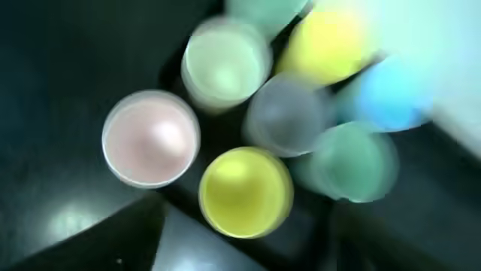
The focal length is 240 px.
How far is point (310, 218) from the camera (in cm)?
31.1
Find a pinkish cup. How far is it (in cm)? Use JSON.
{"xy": [150, 139], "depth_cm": 21.1}
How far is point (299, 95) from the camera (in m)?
0.245
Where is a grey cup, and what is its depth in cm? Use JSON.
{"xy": [284, 113], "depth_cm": 24.2}
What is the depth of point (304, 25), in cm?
25.9
